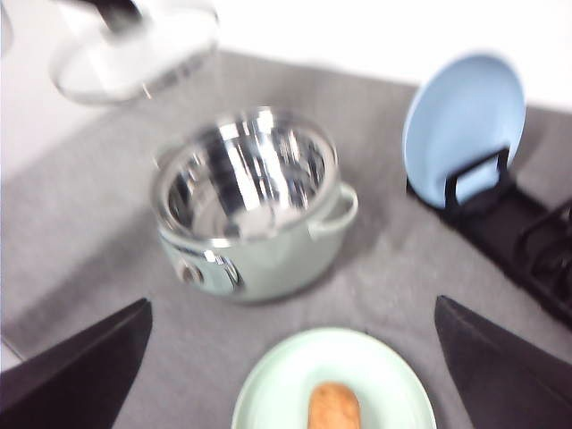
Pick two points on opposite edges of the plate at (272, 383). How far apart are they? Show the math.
Actual size ≈ 18.1 cm
Edges: (247, 378), (417, 378)
Size in the image = 417 - 247 = 170 px
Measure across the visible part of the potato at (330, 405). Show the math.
Actual size ≈ 4.8 cm
Edges: (309, 405), (359, 405)
Size in the image = 359 - 309 = 50 px
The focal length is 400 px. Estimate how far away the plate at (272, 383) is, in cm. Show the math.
Depth = focal length * actual size / size in the image = 400 * 18.1 / 170 = 42.6 cm
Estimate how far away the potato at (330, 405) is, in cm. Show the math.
Depth = focal length * actual size / size in the image = 400 * 4.8 / 50 = 38.4 cm
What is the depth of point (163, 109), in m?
0.907
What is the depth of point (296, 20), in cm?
89.2
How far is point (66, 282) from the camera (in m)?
0.608
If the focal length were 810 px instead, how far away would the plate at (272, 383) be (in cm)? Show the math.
Depth = focal length * actual size / size in the image = 810 * 18.1 / 170 = 86.2 cm
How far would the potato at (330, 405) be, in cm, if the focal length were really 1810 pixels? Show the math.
Depth = focal length * actual size / size in the image = 1810 * 4.8 / 50 = 173.8 cm
